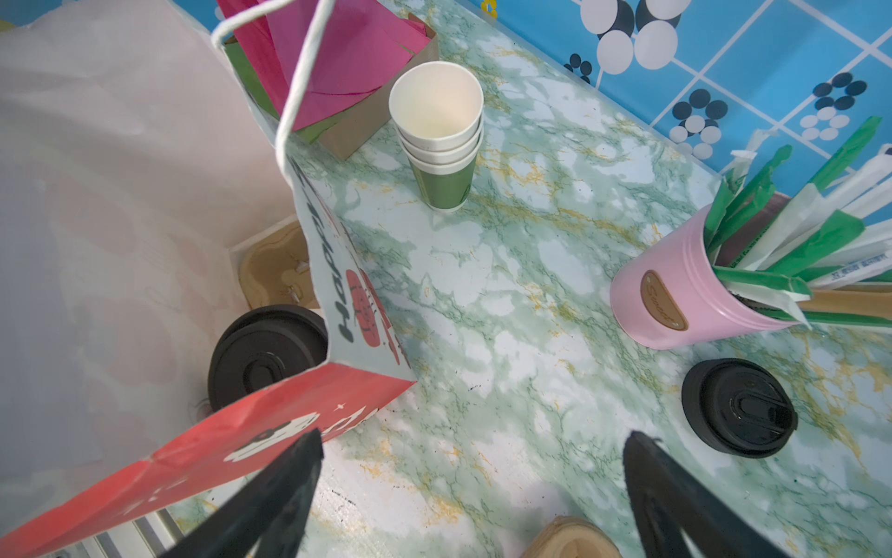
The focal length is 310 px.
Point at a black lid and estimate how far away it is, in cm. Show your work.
Position in the image: (735, 401)
Endpoints: (710, 446), (763, 369)
Size in pixels = √((763 - 710)² + (446 - 369)²) = 93 px
Actual size ≈ 9.1 cm
Distance from the camera = focal length · actual size / size in pixels = 310 · 9.1 / 93 = 30.3 cm
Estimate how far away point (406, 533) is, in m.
0.300
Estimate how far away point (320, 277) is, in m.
0.111
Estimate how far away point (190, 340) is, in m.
0.212
